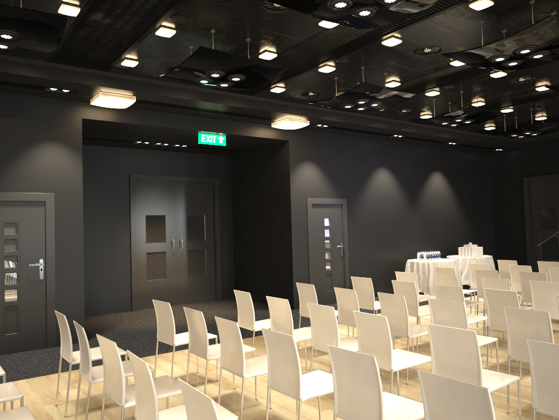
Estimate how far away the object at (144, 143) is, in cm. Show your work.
Endpoints: (133, 142), (155, 143)
True size ~ 41.4 cm
Size in the image = sqrt((155 - 133)**2 + (143 - 142)**2) = 22 px
Focal length ~ 480 px
Distance = focal length * true size / size in the image = 480 * 41.4 / 22 = 903.3 cm
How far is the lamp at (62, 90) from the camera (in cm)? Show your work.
Endpoints: (45, 88), (76, 92)
True size ~ 42.4 cm
Size in the image = sqrt((76 - 45)**2 + (92 - 88)**2) = 31 px
Distance = focal length * true size / size in the image = 480 * 42.4 / 31 = 656.5 cm
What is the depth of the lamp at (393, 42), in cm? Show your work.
Endpoints: (383, 45), (400, 38)
True size ~ 20.8 cm
Size in the image = sqrt((400 - 383)**2 + (45 - 38)**2) = 18 px
Distance = focal length * true size / size in the image = 480 * 20.8 / 18 = 554.7 cm
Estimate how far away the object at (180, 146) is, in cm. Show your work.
Endpoints: (172, 145), (187, 146)
True size ~ 29.7 cm
Size in the image = sqrt((187 - 172)**2 + (146 - 145)**2) = 15 px
Distance = focal length * true size / size in the image = 480 * 29.7 / 15 = 950.4 cm
